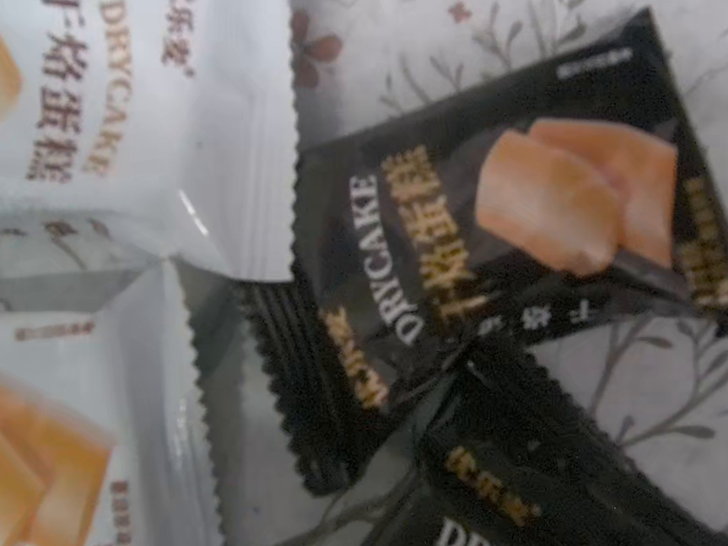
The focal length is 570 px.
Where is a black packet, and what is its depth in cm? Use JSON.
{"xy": [409, 279], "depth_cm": 9.0}
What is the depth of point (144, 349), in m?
0.097
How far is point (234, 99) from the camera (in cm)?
9.8
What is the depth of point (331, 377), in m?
0.092
